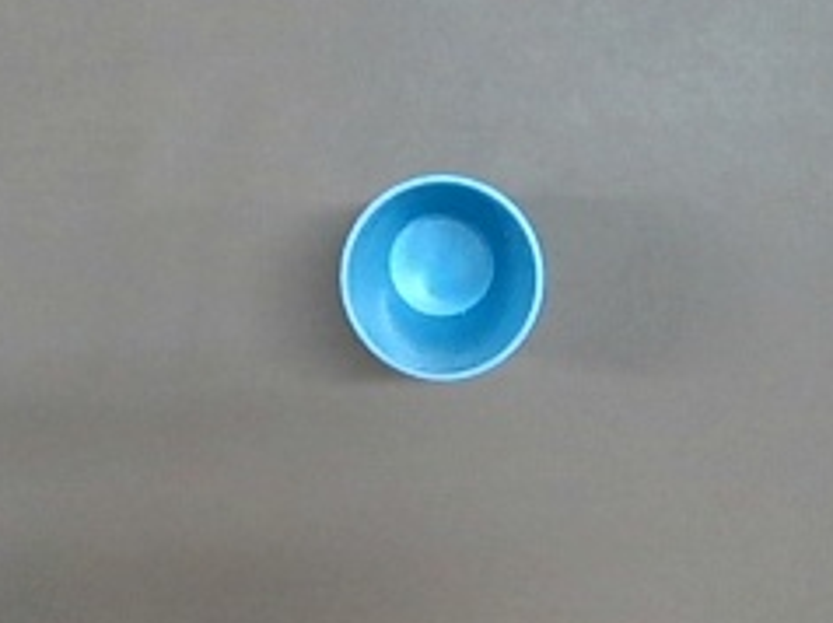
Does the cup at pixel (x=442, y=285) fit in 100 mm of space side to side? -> Yes
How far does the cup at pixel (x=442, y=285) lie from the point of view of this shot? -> 24.3 in
